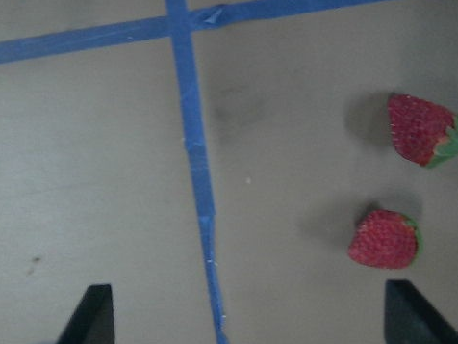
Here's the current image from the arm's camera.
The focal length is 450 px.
To point right at the strawberry seen at (427,132), I need to shift 0.09 m to the right and 0.05 m up.
The gripper's remaining advance to be level with the strawberry seen at (427,132) is 0.06 m.
